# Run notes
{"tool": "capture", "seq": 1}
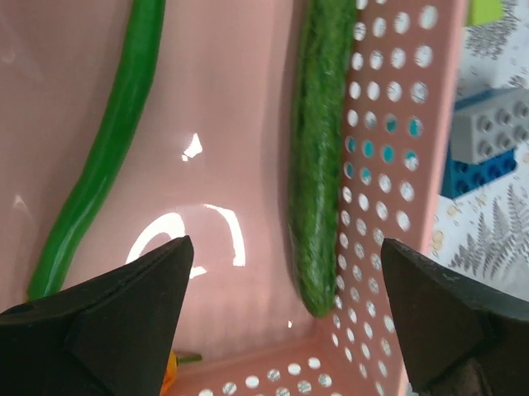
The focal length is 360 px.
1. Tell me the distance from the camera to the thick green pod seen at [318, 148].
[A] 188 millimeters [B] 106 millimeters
A
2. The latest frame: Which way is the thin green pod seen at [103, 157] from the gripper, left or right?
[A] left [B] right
A
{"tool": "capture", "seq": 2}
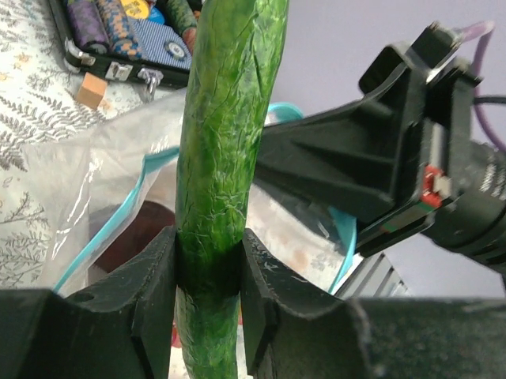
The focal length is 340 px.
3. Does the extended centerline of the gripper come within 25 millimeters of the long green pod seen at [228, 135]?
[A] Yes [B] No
B
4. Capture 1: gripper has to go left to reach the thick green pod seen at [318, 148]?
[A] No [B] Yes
A
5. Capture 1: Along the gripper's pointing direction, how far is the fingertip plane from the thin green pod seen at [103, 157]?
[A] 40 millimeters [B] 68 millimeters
A
